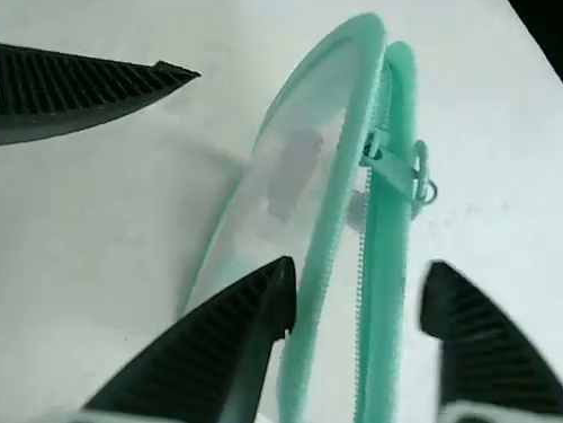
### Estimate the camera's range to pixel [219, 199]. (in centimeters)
32.5

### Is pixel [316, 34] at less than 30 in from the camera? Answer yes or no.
yes

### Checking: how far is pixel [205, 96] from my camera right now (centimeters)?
32.8

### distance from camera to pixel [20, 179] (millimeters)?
296

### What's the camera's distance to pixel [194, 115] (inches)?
12.8

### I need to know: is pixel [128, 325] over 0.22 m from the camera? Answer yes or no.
yes

